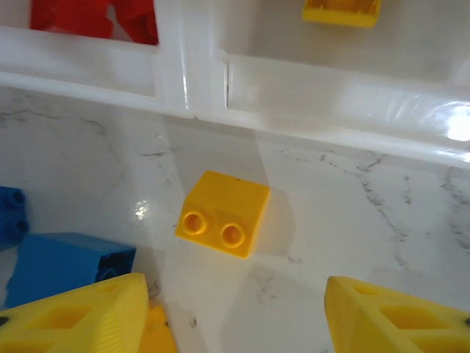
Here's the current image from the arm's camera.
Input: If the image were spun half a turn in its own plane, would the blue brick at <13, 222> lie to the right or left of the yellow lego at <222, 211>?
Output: Right.
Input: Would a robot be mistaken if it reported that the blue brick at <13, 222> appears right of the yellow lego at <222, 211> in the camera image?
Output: Yes.
